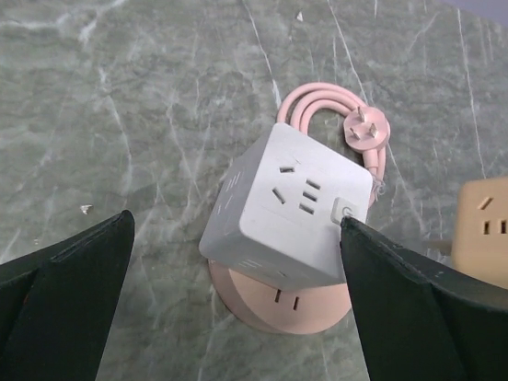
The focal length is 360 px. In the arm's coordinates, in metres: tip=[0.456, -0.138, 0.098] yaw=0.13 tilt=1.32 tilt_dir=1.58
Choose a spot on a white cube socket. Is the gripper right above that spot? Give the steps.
White cube socket: at (289, 191)
Going straight down, the gripper lands at: (235, 223)
Offset right in the picture ≈ 0.021 m
Offset up in the picture ≈ 0.015 m
Picture right, in the arm's axes = (cos(yaw), sin(yaw)) = (cos(0.13), sin(0.13)) = (0.992, 0.130)
Picture up, in the arm's axes = (-sin(yaw), cos(yaw)) = (-0.130, 0.992)
Move = offset right · picture right + offset up · picture up = 0.021 · (0.992, 0.130) + 0.015 · (-0.130, 0.992) = (0.019, 0.018) m
New position = tip + move = (0.456, -0.138) + (0.019, 0.018) = (0.475, -0.120) m
Distance to move = √(0.019² + 0.018²) = 0.026 m
Lined up (within 0.02 m)? 0.026 ≥ 0.02, so no
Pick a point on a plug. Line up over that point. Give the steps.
Plug: at (500, 233)
Going straight down, the gripper lands at: (235, 223)
Offset right in the picture ≈ 0.102 m
Offset up in the picture ≈ -0.002 m
Picture right, in the arm's axes = (cos(yaw), sin(yaw)) = (cos(0.13), sin(0.13)) = (0.992, 0.130)
Picture up, in the arm's axes = (-sin(yaw), cos(yaw)) = (-0.130, 0.992)
Move = offset right · picture right + offset up · picture up = 0.102 · (0.992, 0.130) + (-0.002) · (-0.130, 0.992) = (0.101, 0.011) m
New position = tip + move = (0.456, -0.138) + (0.101, 0.011) = (0.557, -0.127) m
Distance to move = √(0.101² + 0.011²) = 0.102 m
Lined up already (within 0.02 m)? 0.102 ≥ 0.02, so no
